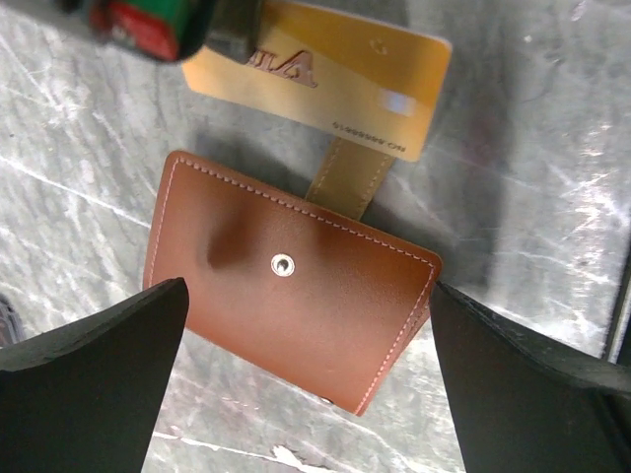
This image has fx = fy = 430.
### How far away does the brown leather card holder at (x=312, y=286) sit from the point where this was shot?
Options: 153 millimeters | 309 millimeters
153 millimeters

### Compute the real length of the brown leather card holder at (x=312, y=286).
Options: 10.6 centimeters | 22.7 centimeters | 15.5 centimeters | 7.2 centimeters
10.6 centimeters

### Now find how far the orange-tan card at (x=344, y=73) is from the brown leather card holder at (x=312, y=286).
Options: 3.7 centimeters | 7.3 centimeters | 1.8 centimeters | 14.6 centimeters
7.3 centimeters

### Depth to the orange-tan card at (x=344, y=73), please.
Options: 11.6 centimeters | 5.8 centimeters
11.6 centimeters

